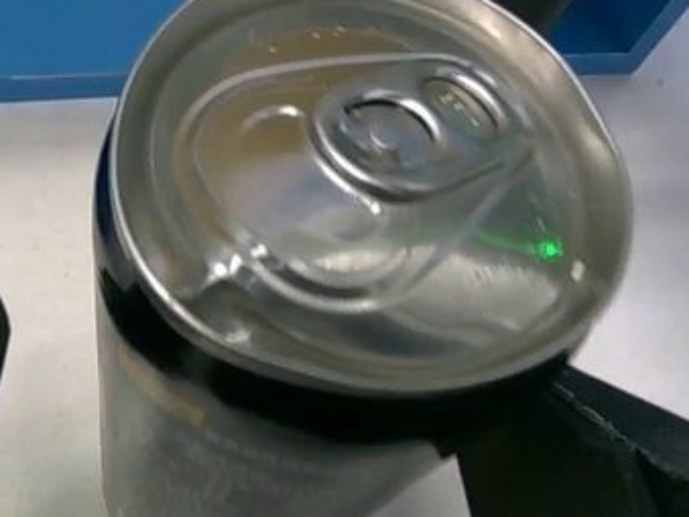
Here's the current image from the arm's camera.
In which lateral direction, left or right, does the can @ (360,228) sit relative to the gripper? right
